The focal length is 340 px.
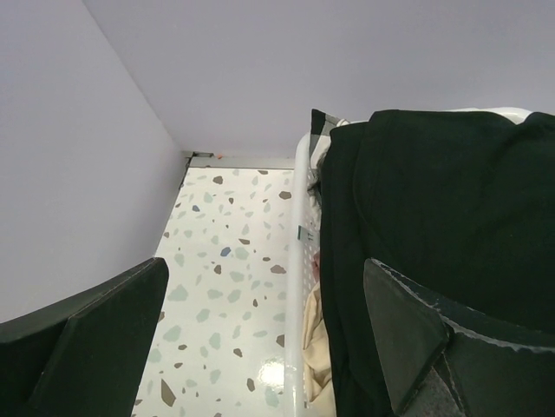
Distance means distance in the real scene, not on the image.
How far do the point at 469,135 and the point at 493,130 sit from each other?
0.065ft

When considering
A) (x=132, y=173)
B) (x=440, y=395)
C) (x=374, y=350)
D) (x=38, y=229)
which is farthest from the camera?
(x=132, y=173)

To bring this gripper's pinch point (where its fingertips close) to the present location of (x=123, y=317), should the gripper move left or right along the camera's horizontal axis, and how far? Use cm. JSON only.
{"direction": "left", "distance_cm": 4.2}

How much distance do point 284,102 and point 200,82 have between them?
117 millimetres

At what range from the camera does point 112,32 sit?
417mm

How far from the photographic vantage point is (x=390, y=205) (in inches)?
10.87

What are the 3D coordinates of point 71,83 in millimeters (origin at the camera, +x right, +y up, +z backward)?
(-241, 145, -381)

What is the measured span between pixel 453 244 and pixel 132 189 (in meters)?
0.42

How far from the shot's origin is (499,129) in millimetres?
284

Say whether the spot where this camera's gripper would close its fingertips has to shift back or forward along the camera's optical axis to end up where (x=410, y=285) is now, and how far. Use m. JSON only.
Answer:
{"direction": "back", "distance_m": 0.038}

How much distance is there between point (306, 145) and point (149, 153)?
0.872 ft

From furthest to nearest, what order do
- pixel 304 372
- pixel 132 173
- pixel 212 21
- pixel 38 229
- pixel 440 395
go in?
pixel 132 173 → pixel 212 21 → pixel 38 229 → pixel 304 372 → pixel 440 395

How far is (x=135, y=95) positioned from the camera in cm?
48.3

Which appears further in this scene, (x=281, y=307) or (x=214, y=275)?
(x=214, y=275)

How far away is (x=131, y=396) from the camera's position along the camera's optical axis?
112 millimetres

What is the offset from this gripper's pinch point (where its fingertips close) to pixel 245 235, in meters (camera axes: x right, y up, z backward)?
(-0.044, -0.010, -0.326)

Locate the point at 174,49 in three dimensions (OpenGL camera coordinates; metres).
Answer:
(-0.136, 0.203, -0.422)

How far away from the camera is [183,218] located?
512 mm

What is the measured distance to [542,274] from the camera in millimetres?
232

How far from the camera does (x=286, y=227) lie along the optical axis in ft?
1.53

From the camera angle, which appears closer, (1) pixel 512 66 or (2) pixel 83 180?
(1) pixel 512 66

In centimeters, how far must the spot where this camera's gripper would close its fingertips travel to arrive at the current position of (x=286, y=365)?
16.6

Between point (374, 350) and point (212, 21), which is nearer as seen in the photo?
point (374, 350)

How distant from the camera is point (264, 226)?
0.47m

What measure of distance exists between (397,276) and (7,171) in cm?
37.0

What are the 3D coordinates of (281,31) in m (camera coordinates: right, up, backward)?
(-0.002, 0.200, -0.375)

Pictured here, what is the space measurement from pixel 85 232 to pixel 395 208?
36.0 centimetres
